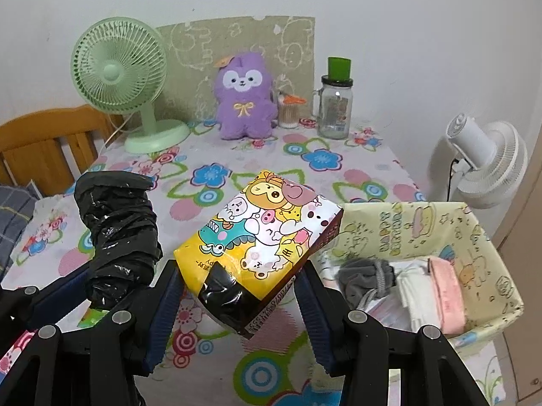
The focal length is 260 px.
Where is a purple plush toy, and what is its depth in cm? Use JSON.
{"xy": [244, 101], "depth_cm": 54.9}
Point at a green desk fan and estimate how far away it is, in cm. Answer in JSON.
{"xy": [122, 79], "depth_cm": 43.2}
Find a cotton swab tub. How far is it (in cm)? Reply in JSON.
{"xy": [289, 111], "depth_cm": 59.5}
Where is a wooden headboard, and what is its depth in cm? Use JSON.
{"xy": [42, 147], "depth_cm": 75.3}
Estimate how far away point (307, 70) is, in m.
0.602
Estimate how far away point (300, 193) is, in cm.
12.2
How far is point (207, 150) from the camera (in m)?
0.556
